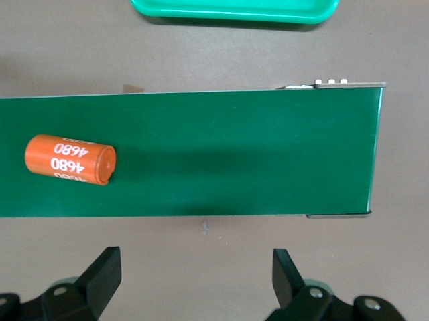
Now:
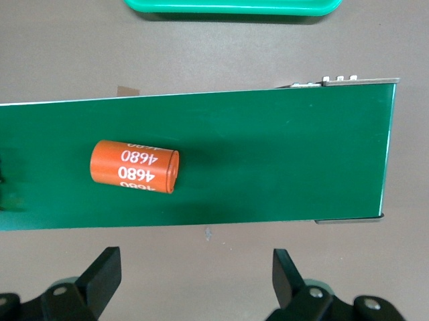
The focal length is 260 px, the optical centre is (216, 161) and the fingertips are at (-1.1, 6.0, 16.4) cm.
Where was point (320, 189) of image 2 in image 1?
[310, 185]
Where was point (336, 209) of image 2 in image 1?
[326, 204]
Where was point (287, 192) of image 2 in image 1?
[280, 187]
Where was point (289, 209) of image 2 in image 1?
[281, 203]
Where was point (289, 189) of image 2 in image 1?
[281, 184]
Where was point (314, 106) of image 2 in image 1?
[305, 107]
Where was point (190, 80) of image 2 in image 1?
[192, 80]
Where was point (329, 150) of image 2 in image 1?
[319, 149]
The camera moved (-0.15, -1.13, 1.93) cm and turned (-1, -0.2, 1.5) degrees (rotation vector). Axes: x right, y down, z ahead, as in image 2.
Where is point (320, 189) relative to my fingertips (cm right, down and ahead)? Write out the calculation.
Match in image 1: (310, 185)
Lens distortion: small
With the camera's turn undone = (310, 185) rotated by (1, 0.2, -1.5) degrees = (311, 178)
Shift in y = 178 - 189 = -11 px
Pixels from centre = 178 - 161 = 17 px
Depth = (focal length * move down - pixels from centre * move ahead) / shift = (260 * (-1.13) - 17 * 1.93) / (-11) = (-293.8 - 32.81) / (-11) = -326.61 / (-11) = 29.7 cm
Right of the camera = (x - centre x) * depth / focal length = (320 - 216) * 29.7 / 260 = 11.9 cm
Down from the camera = (y - centre y) * depth / focal length = (189 - 161) * 29.7 / 260 = 3.2 cm
Offset = (right, down, depth) - fingertips = (11.9, 3.2, 29.7) - (-1.1, 6.0, 16.4) = (13.0, -2.8, 13.3) cm
Is that point where the fingertips would close? no
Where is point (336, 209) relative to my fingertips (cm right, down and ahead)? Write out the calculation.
Match in image 1: (326, 204)
Lens distortion: small
With the camera's turn undone = (326, 204) rotated by (1, 0.2, -1.5) degrees = (328, 197)
Shift in y = 197 - 209 = -12 px
Pixels from centre = 197 - 161 = 36 px
Depth = (focal length * move down - pixels from centre * move ahead) / shift = (260 * (-1.13) - 36 * 1.93) / (-12) = (-293.8 - 69.48) / (-12) = -363.28 / (-12) = 30.3 cm
Right of the camera ≈ 14.2 cm
Down from the camera ≈ 5.7 cm
Offset = (right, down, depth) - fingertips = (14.2, 5.7, 30.3) - (-1.1, 6.0, 16.4) = (15.3, -0.3, 13.9) cm
Is that point where the fingertips would close? no
